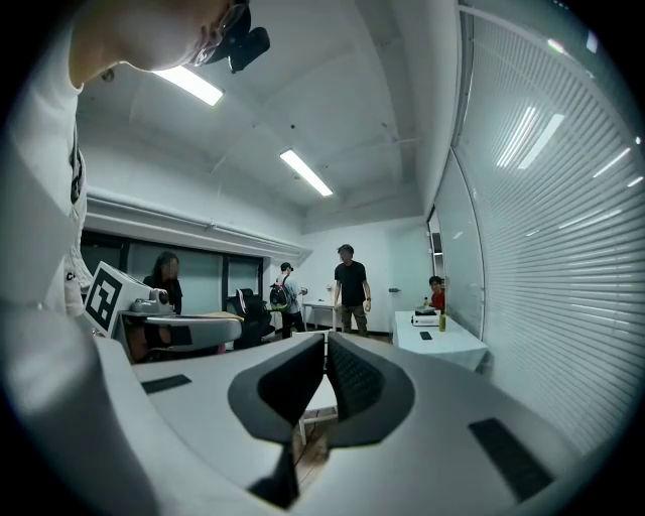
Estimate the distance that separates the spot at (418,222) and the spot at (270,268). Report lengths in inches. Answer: Approximately 125.4 in.
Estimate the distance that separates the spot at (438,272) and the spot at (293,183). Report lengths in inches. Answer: Approximately 131.8 in.
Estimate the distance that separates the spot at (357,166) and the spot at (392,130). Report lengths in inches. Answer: Approximately 39.2 in.
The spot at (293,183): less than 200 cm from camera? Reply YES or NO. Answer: NO
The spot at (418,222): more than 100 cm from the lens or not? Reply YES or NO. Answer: YES
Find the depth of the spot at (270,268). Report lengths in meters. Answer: 3.162 m from the camera.
